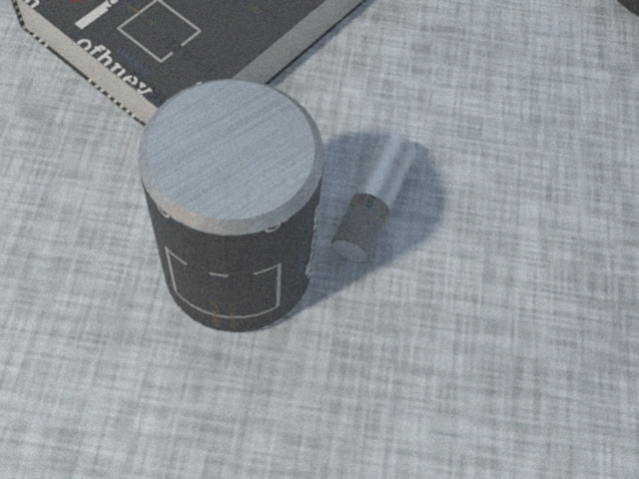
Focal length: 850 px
the can at pixel (233, 201) z distance from camera: 12.8 inches.
the battery at pixel (373, 199) depth (from camera): 17.0 inches.
closer one (the spot at (191, 1), the spot at (220, 205)): The spot at (220, 205).
